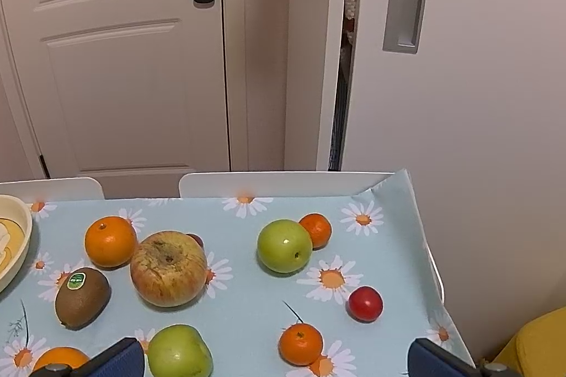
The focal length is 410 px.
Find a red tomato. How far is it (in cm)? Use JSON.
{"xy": [364, 303], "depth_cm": 37.7}
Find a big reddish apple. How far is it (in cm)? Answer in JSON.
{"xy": [169, 267], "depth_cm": 36.3}
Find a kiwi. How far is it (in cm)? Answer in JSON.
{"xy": [81, 297], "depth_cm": 36.3}
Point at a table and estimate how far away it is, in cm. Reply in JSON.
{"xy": [383, 373], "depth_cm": 34.7}
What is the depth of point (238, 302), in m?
0.41
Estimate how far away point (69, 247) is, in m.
0.46
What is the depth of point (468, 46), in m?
0.45
